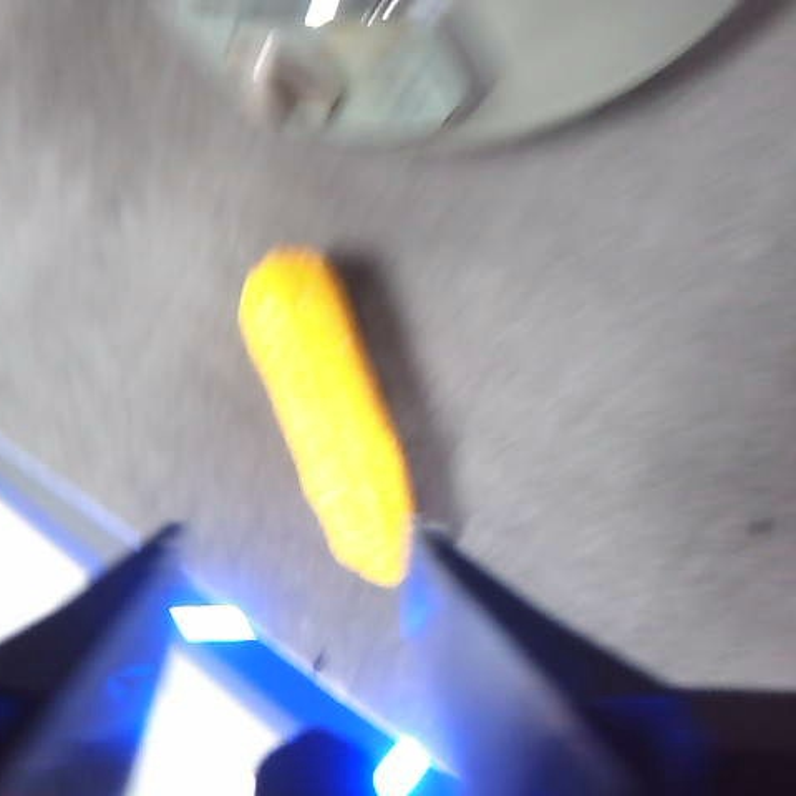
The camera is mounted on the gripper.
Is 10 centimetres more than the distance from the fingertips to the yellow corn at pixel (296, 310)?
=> no
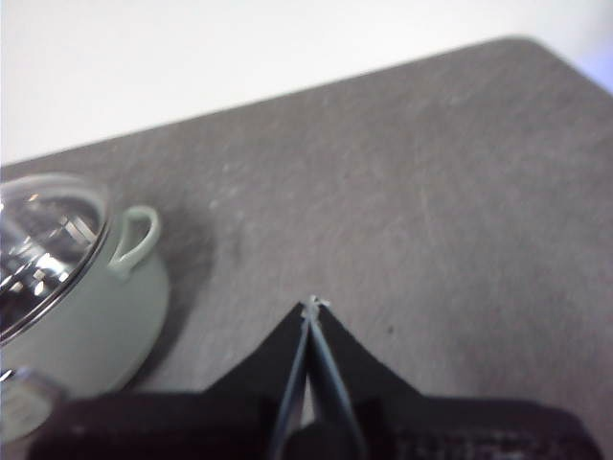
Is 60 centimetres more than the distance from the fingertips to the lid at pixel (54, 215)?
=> yes
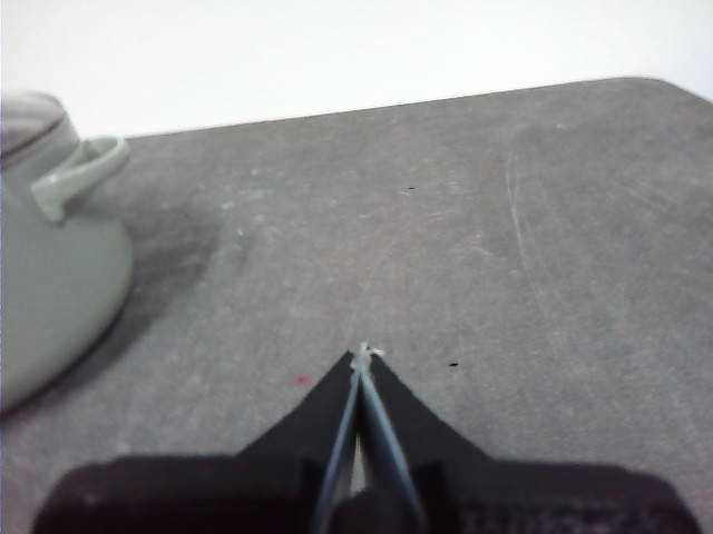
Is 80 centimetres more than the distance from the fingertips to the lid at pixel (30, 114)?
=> yes
